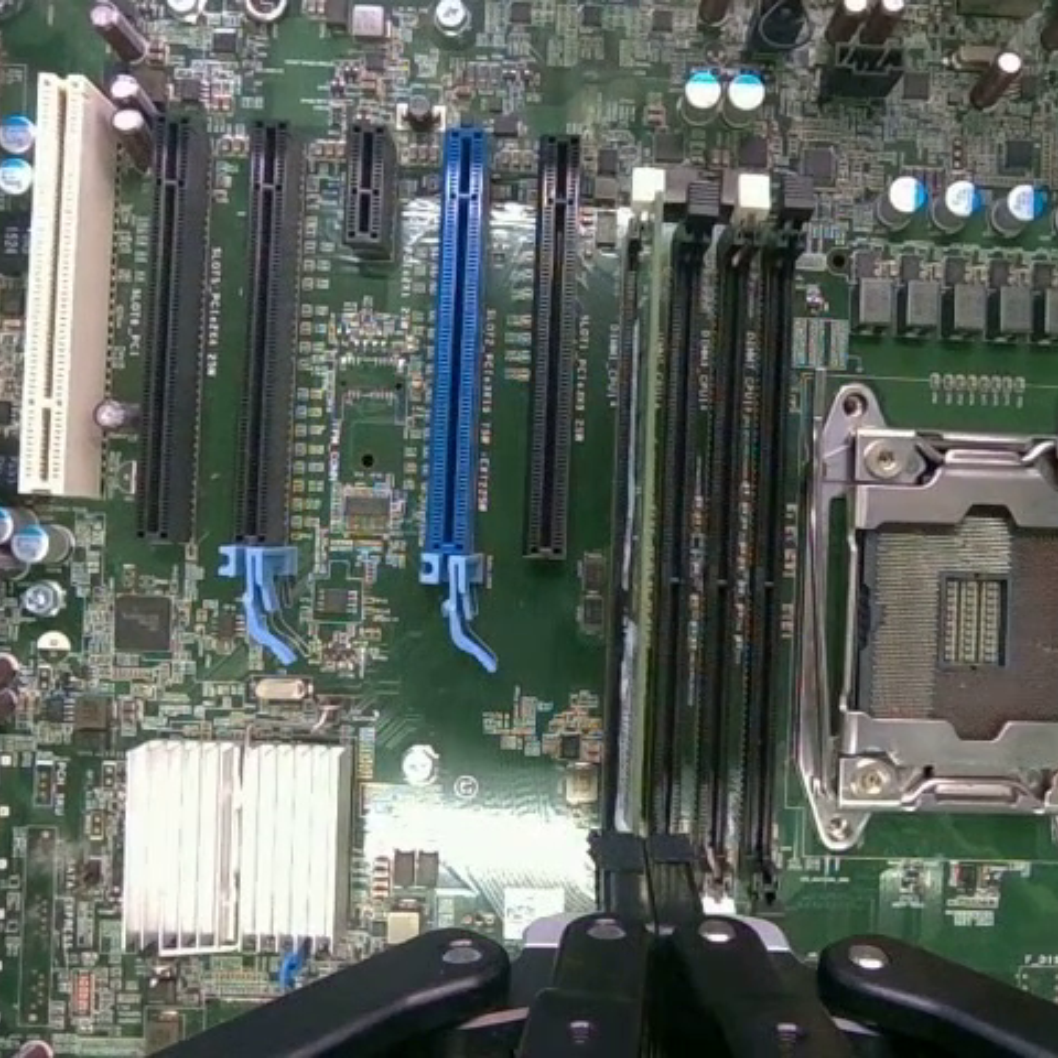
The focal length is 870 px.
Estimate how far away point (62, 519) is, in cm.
18.9
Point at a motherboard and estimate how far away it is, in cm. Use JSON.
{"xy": [521, 430], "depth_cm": 19.3}
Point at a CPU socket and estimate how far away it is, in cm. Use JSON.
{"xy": [977, 633], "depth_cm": 19.4}
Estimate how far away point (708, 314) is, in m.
0.194
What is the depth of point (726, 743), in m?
0.191
